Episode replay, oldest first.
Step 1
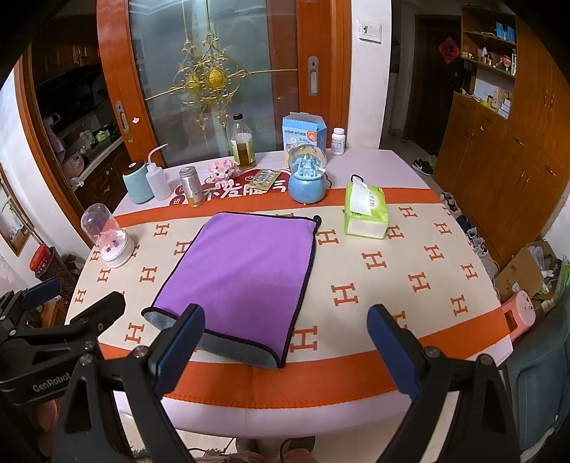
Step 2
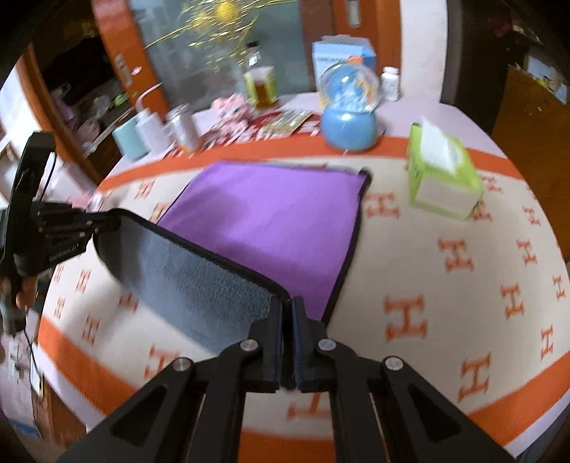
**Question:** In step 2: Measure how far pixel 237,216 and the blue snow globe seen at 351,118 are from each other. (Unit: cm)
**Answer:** 22.9 cm.

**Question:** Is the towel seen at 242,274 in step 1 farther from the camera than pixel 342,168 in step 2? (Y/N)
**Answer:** Y.

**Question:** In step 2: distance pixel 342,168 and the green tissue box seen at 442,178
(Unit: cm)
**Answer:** 15.3 cm.

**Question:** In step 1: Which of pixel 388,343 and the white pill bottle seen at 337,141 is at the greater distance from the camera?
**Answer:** The white pill bottle seen at 337,141.

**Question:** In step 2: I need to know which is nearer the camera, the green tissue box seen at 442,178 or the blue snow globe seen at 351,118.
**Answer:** The green tissue box.

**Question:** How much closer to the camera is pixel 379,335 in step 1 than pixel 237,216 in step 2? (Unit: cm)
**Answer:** 18.1 cm.

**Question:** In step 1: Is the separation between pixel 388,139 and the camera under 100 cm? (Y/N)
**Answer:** N.

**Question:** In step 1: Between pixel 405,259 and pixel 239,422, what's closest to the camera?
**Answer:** Pixel 239,422.

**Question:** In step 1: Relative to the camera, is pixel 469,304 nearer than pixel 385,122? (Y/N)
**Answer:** Y.

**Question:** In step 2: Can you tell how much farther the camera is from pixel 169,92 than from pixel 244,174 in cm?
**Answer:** 23.4 cm.

